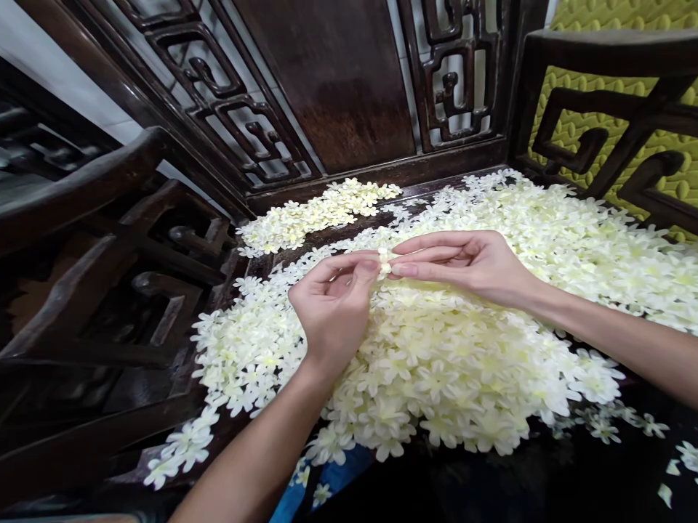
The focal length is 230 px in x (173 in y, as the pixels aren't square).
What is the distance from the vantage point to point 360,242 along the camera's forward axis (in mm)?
387

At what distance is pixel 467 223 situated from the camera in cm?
31.1

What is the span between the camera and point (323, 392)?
205mm

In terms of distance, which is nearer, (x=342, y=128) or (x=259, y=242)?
(x=342, y=128)

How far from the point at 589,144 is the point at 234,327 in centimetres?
55.5

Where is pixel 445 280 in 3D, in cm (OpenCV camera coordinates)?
(7.7, 2.1, 17.6)

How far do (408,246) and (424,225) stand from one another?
0.175m

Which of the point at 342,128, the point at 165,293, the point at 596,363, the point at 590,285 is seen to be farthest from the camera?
the point at 342,128

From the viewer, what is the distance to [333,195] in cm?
45.8

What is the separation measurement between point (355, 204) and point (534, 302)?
1.247ft

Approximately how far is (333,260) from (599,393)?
26.8cm

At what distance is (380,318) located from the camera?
229 mm

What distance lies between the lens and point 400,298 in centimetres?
22.6

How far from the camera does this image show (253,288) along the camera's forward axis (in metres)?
0.401

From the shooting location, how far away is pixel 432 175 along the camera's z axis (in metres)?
0.458

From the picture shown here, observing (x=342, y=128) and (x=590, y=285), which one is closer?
(x=590, y=285)

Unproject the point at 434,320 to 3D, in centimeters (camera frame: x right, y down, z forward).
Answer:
(8.1, 7.4, 21.1)

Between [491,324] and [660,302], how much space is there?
18.5 cm

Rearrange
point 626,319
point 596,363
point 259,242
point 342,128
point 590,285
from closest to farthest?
point 626,319
point 596,363
point 590,285
point 342,128
point 259,242

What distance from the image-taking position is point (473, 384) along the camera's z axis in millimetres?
164

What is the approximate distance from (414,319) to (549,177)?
403 millimetres

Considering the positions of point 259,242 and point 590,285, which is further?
point 259,242

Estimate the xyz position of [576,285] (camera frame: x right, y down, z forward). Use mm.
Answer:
(242, 34, 207)
